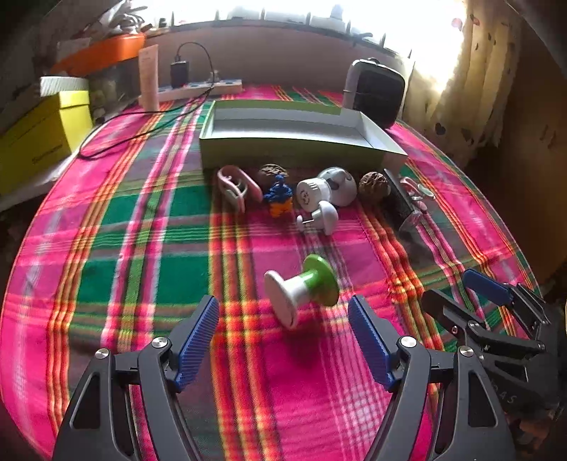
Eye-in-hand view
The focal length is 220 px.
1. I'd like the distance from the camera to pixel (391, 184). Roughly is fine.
Its depth is about 19 centimetres.
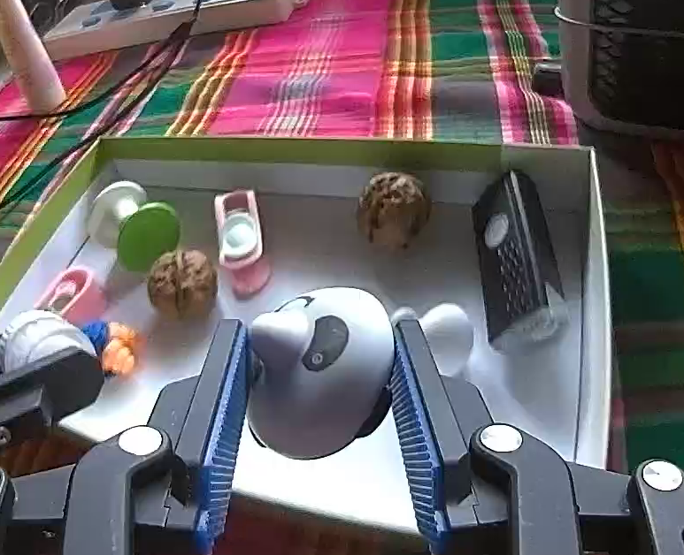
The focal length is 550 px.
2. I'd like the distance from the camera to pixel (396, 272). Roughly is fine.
Its depth is about 22 centimetres.
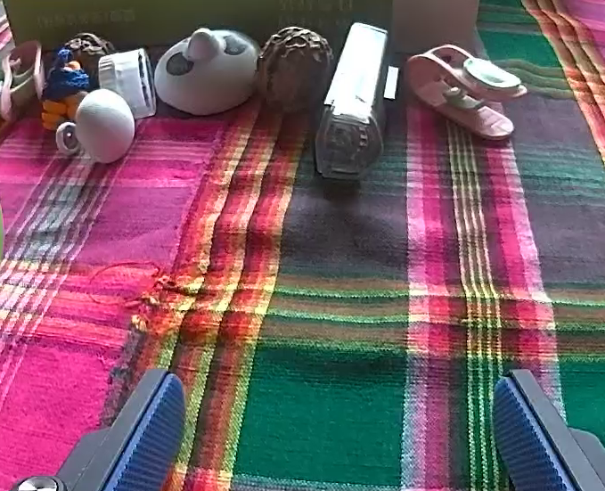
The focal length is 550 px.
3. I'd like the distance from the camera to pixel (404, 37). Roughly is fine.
Its depth is about 23 centimetres.
